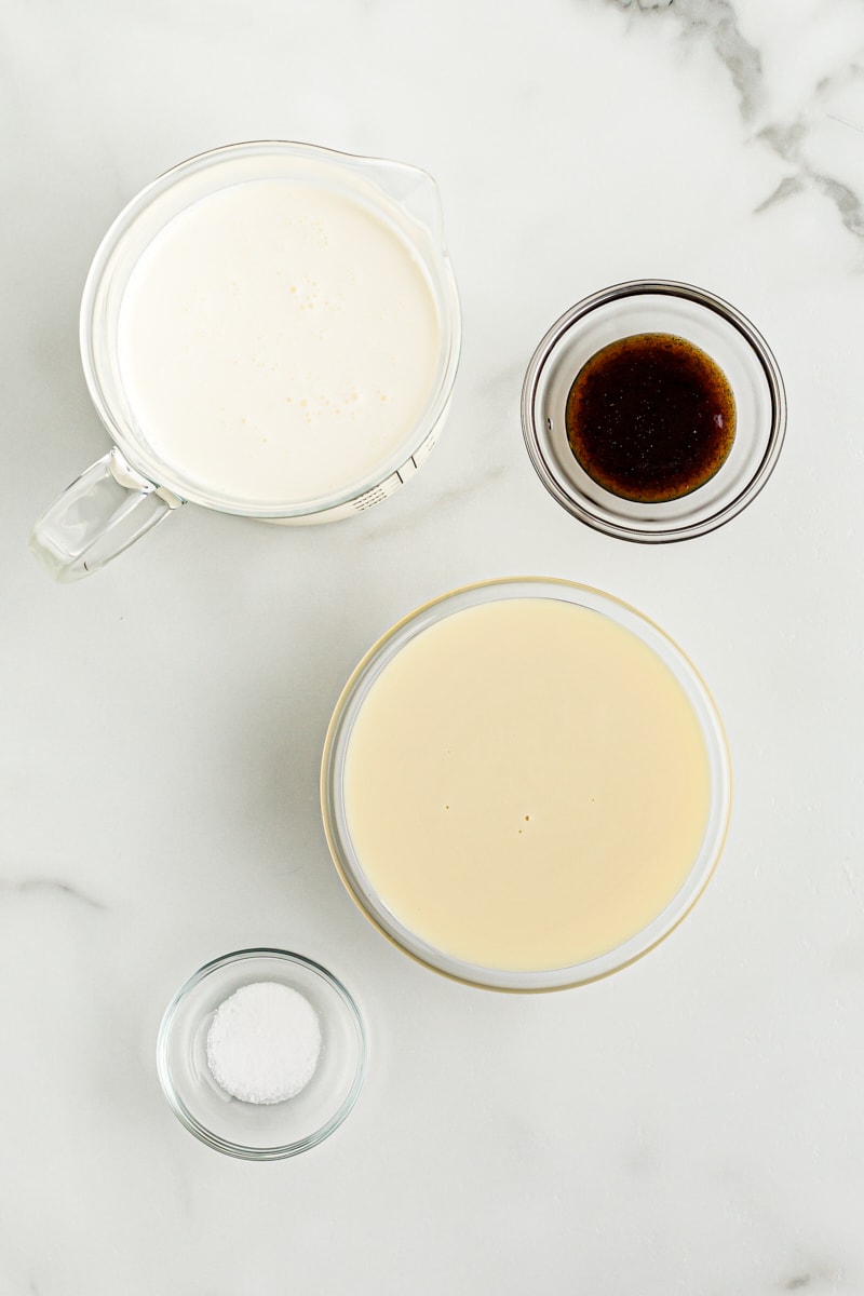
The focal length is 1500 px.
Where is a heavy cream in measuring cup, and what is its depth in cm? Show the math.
Location: (279, 342)
Edges: (238, 498), (318, 187)
Apparent size = √((318 − 238)² + (498 − 187)²) = 321 px
Physical size ≈ 8.9 cm
Depth = focal length × physical size ÷ apparent size = 1500 × 8.9 ÷ 321 = 41.6 cm
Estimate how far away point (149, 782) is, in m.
0.472
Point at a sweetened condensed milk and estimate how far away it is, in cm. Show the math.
Location: (526, 784)
Edges: (526, 597), (526, 968)
Apparent size = 968 − 597 = 371 px
Physical size ≈ 10.7 cm
Depth = focal length × physical size ÷ apparent size = 1500 × 10.7 ÷ 371 = 43.3 cm
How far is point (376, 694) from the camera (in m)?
0.436
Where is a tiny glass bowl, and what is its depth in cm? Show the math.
Location: (701, 333)
Edges: (535, 351), (777, 460)
Apparent size = √((777 − 535)² + (460 − 351)²) = 265 px
Physical size ≈ 8.1 cm
Depth = focal length × physical size ÷ apparent size = 1500 × 8.1 ÷ 265 = 45.8 cm
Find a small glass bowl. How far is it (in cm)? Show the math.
Location: (341, 818)
Edges: (337, 868), (710, 698)
Apparent size = √((710 − 337)² + (868 − 698)²) = 410 px
Physical size ≈ 12.1 cm
Depth = focal length × physical size ÷ apparent size = 1500 × 12.1 ÷ 410 = 44.3 cm
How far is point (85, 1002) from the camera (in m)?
0.474
